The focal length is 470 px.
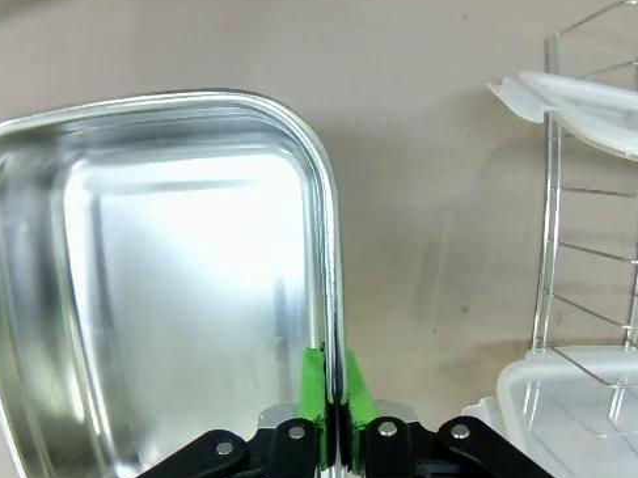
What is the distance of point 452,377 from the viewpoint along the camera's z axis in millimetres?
332

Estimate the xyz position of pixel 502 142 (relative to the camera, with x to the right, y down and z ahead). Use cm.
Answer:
(12.8, -6.7, 31.0)

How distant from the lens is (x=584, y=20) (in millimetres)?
295

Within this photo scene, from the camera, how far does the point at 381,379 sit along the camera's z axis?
1.096 ft

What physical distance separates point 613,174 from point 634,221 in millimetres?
42

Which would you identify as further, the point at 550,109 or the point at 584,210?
the point at 584,210

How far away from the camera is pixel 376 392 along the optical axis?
33.5cm

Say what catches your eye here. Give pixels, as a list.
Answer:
- wire rack (598, 248)

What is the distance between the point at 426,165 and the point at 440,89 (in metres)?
0.054

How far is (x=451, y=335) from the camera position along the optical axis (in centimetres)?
32.8

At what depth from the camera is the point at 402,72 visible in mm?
307

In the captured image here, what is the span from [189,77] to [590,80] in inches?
11.58

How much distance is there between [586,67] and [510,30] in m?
0.066

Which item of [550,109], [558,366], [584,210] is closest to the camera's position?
[550,109]

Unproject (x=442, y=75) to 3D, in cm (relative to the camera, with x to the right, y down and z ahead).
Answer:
(8.5, -11.2, 30.6)

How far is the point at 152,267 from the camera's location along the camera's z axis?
285 millimetres

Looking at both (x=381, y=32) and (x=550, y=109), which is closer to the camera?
(x=550, y=109)

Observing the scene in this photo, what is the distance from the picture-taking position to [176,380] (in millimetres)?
308
